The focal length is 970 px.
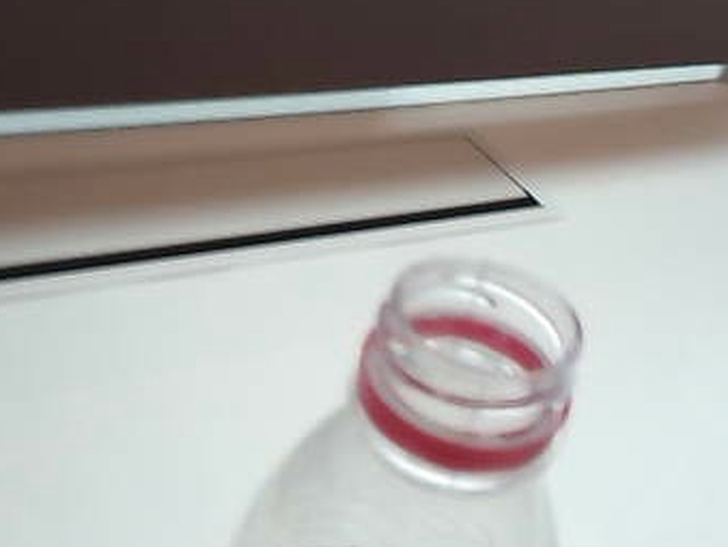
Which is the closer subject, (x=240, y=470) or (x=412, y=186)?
(x=240, y=470)

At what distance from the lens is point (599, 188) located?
0.672 m

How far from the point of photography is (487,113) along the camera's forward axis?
73.9cm

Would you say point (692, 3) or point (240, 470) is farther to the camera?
point (692, 3)

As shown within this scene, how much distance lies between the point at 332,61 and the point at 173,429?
31.2cm

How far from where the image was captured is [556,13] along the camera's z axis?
0.707 meters

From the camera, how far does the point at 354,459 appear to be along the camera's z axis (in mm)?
149

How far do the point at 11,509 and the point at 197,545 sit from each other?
0.071 metres

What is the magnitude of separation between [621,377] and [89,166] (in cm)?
32.5

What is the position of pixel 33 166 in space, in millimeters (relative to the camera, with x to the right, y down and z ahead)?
(-190, -61, 567)

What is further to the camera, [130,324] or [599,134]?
[599,134]

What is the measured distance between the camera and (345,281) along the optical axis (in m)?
0.531

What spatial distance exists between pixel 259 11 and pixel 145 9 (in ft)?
0.230

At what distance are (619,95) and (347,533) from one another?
28.24 inches

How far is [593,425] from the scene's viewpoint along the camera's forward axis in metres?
0.468

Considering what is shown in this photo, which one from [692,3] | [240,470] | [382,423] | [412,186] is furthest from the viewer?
[692,3]

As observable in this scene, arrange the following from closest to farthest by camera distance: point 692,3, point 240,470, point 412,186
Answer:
point 240,470
point 412,186
point 692,3

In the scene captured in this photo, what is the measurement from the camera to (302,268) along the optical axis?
1.748ft

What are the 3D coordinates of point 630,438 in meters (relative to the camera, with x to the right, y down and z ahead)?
(0.127, 0.079, 0.465)

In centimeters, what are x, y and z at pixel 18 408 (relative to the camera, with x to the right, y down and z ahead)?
(-14.6, 5.7, 40.9)

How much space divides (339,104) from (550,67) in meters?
0.165

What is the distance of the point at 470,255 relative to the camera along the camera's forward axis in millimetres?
575

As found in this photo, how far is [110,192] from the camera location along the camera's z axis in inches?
22.04
